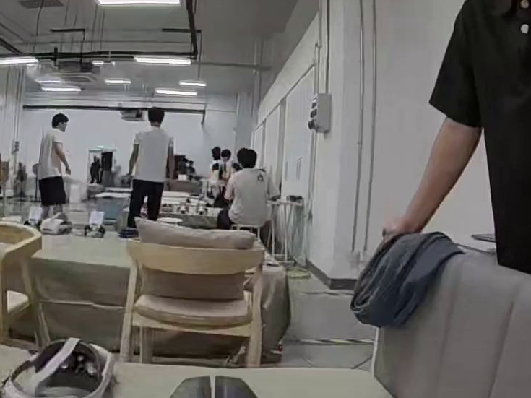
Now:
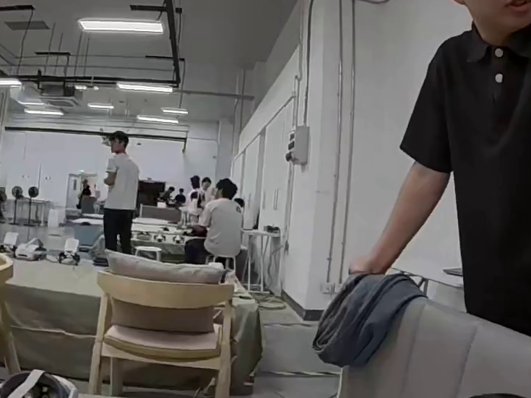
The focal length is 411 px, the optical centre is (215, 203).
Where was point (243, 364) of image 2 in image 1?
[272, 332]
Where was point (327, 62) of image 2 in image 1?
[348, 29]
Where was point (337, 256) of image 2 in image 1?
[362, 223]
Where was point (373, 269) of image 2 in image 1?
[409, 228]
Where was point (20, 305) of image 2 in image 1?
[48, 278]
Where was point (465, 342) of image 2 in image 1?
[509, 297]
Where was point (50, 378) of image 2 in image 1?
[86, 347]
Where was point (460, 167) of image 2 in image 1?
[490, 121]
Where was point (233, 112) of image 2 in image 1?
[252, 83]
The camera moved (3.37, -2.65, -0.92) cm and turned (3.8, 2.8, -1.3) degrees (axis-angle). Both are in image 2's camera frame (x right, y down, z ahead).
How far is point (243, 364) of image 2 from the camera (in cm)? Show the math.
Same point in image 1: (272, 332)
Lens distortion: too large to triangulate
Estimated depth: about 198.4 cm
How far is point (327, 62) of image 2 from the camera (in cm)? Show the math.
Same point in image 1: (348, 29)
Lens distortion: too large to triangulate
Estimated depth: about 374.4 cm
